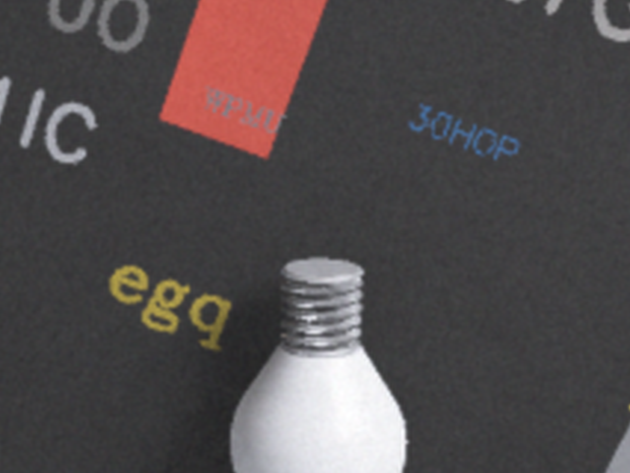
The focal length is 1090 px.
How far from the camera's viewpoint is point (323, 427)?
179mm

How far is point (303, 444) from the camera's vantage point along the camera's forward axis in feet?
0.59

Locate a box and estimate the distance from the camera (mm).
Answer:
[388, 93], 196 mm

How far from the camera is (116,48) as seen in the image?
7.58 inches

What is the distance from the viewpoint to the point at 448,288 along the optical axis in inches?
8.06

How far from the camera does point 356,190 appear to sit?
0.20 meters

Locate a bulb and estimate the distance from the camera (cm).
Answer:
(317,412), 18.0 cm

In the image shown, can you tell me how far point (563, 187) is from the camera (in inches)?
7.94

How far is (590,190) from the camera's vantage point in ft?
0.66
